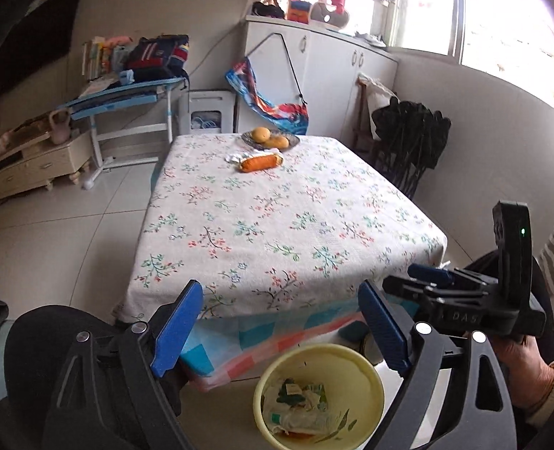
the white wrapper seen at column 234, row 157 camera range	45 cm.
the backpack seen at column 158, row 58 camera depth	74 cm.
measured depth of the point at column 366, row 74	124 cm.
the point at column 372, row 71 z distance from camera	123 cm.
